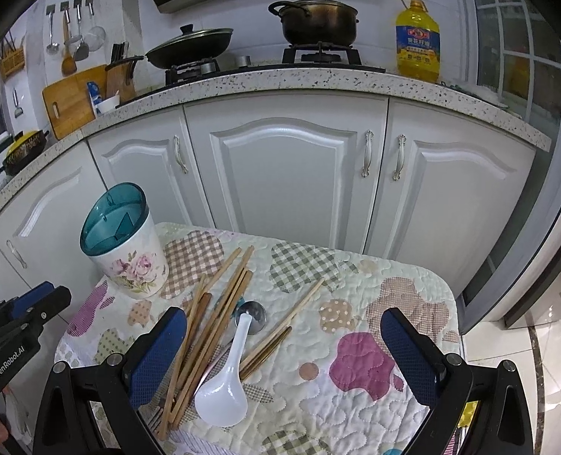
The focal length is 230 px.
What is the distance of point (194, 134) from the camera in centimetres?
49.6

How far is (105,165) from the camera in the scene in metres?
0.607

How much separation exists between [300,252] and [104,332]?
33.7cm

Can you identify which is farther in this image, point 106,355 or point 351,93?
point 351,93

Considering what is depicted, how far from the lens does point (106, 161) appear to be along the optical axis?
0.597 meters

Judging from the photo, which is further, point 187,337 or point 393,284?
point 393,284

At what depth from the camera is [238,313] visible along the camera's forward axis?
10.31 inches

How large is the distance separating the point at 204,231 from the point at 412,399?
16.35 inches

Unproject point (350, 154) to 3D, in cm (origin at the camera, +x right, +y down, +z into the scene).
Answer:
(14.8, -15.5, 45.7)

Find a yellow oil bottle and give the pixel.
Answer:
(417, 41)

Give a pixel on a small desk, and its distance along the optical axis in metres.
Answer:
[408, 289], 0.277 metres

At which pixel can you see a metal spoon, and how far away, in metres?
(253, 311), 0.258 metres

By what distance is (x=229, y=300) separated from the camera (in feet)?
0.941

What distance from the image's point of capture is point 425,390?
5.4cm

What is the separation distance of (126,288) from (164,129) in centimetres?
40.6

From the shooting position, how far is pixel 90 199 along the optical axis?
0.611 m

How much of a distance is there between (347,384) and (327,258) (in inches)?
7.20

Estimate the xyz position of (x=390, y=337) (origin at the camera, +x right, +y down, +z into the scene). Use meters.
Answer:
(0.052, 0.050, 0.090)

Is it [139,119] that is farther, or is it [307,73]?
[139,119]

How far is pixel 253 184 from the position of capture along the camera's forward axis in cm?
56.1

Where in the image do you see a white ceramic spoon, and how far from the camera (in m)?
(225, 386), 0.182 m
